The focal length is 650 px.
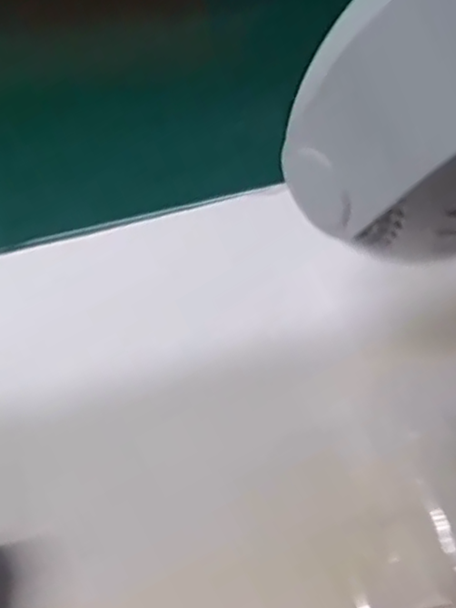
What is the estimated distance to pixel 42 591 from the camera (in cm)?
27.8

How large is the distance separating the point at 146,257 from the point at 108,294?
3.3cm

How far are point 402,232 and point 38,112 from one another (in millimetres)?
662

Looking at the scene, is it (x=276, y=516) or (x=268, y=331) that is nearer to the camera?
(x=276, y=516)

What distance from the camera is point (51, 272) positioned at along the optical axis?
386 millimetres

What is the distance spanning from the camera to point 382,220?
0.843 ft

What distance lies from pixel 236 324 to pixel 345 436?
94 millimetres

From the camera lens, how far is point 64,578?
0.286 meters

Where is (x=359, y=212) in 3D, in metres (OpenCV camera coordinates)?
(0.049, -0.032, 0.257)

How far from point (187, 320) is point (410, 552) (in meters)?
0.176

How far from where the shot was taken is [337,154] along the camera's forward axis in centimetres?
24.9

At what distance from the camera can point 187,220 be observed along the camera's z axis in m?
0.407

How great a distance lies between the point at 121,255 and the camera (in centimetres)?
39.4

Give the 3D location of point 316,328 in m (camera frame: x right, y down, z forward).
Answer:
(0.050, 0.017, 0.376)

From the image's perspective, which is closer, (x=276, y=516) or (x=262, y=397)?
(x=276, y=516)

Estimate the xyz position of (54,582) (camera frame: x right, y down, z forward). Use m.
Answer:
(-0.082, 0.131, 0.283)

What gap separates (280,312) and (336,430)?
8.3 centimetres

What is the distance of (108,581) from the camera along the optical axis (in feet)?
0.946

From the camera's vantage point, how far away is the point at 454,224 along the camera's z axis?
9.87 inches

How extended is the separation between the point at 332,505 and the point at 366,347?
0.320 feet
